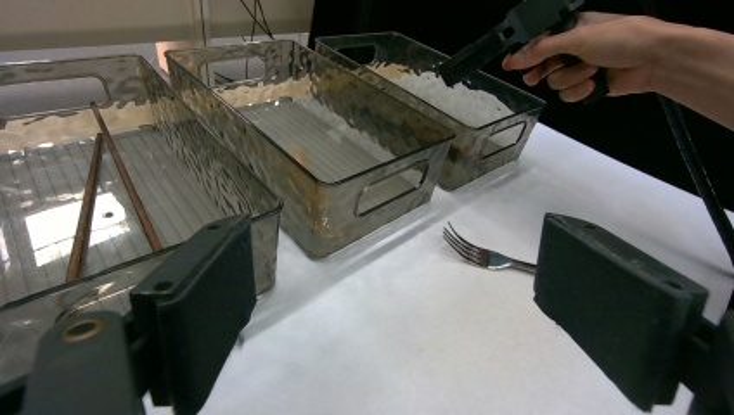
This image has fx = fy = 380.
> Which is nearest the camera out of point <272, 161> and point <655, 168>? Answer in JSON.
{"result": "point <272, 161>"}
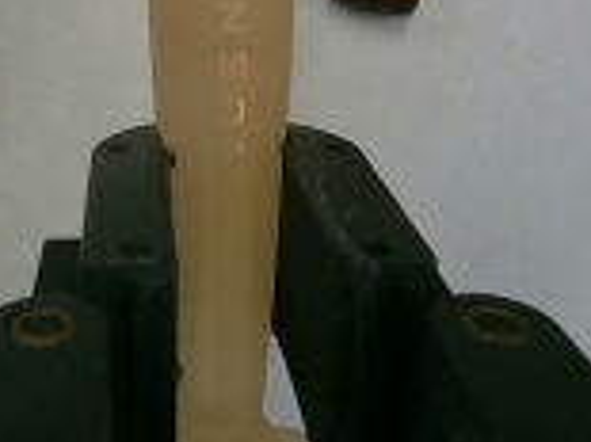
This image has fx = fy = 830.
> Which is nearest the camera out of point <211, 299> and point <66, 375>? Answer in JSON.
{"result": "point <66, 375>"}
